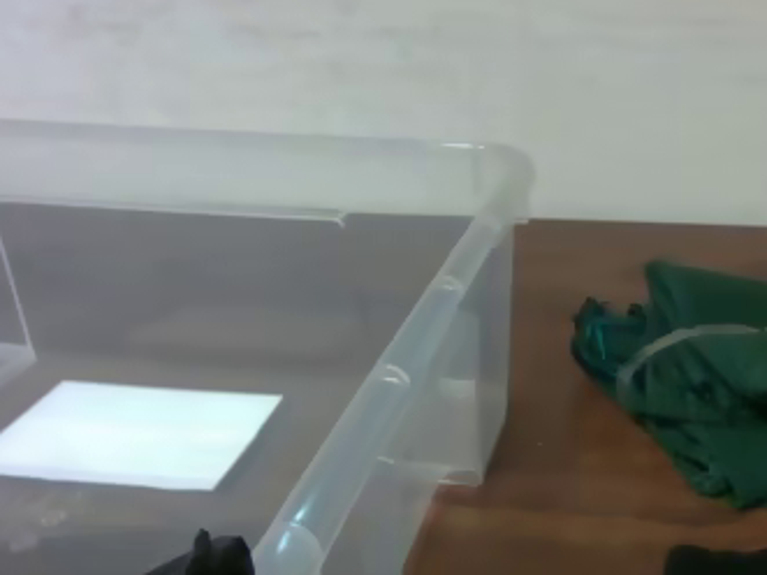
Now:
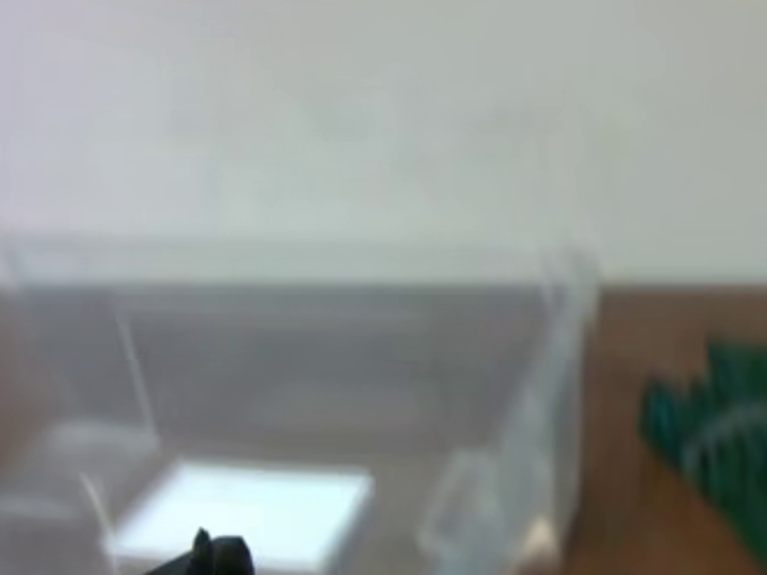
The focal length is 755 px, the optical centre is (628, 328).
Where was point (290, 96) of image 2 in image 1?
out of view
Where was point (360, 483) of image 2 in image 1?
[265, 403]
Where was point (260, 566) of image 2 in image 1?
[146, 484]
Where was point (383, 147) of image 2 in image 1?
[307, 60]
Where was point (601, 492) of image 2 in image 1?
[529, 416]
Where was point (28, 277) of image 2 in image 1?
out of view
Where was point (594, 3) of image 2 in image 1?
out of view
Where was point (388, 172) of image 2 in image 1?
[312, 88]
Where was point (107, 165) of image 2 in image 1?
out of view
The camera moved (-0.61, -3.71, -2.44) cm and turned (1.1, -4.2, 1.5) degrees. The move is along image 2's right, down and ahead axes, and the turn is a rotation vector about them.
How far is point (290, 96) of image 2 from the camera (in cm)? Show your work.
Match in image 1: out of view, so can't triangulate
Depth by eye: about 58.4 cm
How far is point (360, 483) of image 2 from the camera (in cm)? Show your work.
Match in image 1: (265, 403)
Lens distortion: small
Corrected for the turn = (265, 403) rotated by (-1.1, 4.2, -1.5) degrees = (332, 424)
Shift in y = 424 - 483 = -59 px
Pixels from centre = 424 - 328 = 96 px
Depth = (focal length * move down - pixels from centre * move ahead) / shift = (755 * (-3.71) - 96 * (-2.44)) / (-59) = (-2801.05 - (-234.24)) / (-59) = -2566.81 / (-59) = 43.5 cm
